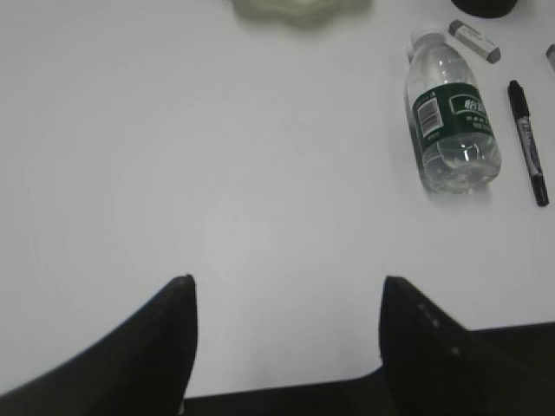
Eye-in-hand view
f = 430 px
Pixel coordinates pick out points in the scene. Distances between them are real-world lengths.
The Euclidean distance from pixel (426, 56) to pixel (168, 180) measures 26.2cm.
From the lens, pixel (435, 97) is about 36.7cm away.
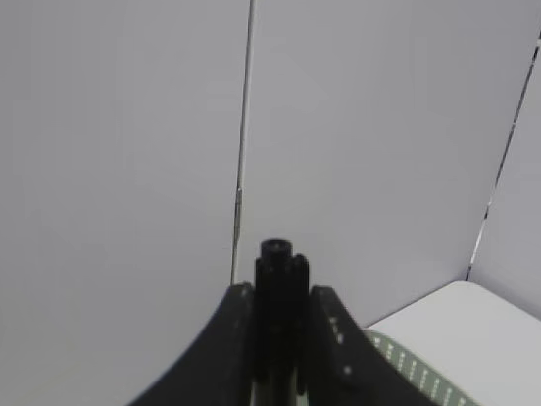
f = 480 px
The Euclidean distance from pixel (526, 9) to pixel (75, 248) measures 56.0cm.
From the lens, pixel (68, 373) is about 32.2cm away.
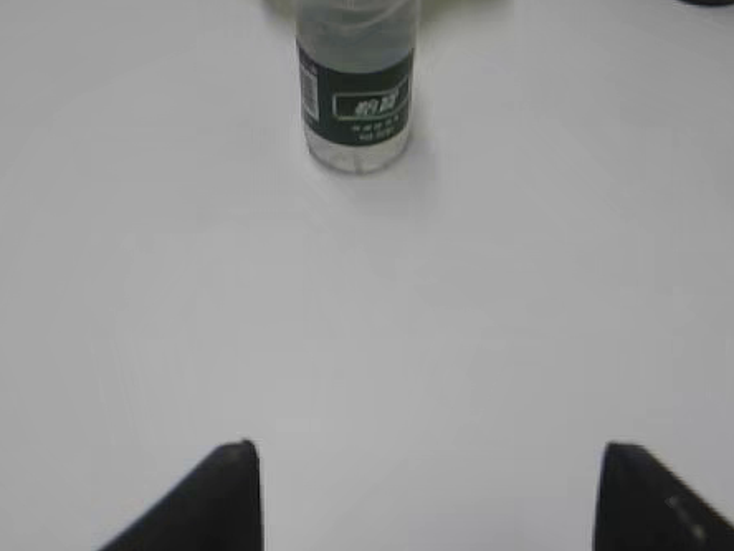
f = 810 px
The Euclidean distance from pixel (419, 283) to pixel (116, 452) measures 16.0cm.
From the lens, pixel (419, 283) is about 40.7cm away.
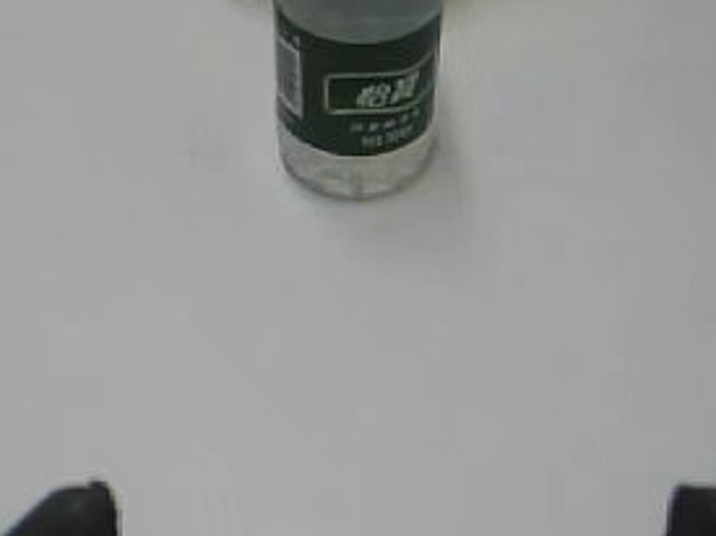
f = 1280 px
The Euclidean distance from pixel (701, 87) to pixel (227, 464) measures 24.8cm.
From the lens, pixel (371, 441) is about 40.3cm away.
